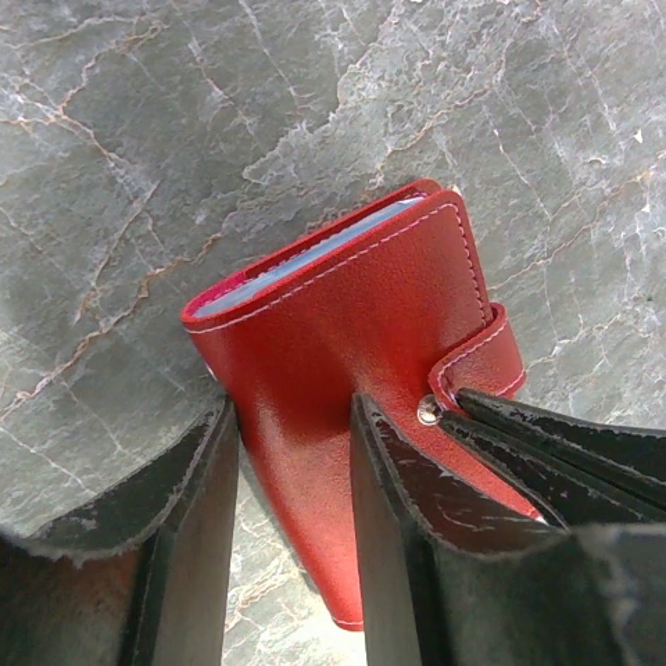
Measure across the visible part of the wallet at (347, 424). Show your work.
Physical span ≈ 7.6 cm
Edges: (256, 470), (515, 342)
Span in pixels = √((515 - 256)² + (470 - 342)²) = 289 px
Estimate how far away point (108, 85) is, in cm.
12.5
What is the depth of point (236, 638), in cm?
17.1
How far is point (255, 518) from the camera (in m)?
0.165
